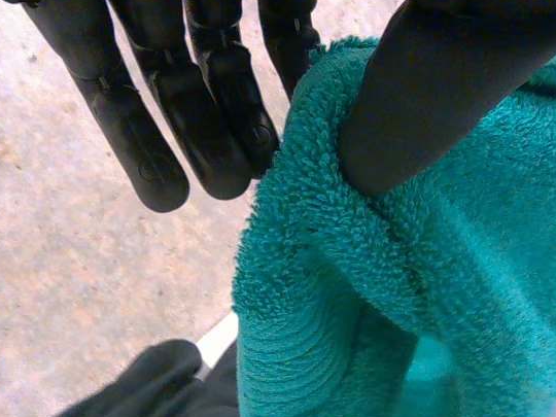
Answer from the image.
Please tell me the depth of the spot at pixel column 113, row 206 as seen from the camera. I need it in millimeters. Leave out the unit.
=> 609
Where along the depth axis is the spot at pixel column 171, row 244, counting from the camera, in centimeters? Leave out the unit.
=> 63.6
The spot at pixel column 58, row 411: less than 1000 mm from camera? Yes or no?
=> Yes
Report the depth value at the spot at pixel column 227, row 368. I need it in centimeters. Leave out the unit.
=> 38.8
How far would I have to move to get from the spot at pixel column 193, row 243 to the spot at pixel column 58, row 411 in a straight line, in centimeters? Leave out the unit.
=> 31.2
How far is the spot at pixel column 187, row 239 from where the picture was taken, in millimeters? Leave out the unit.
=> 644
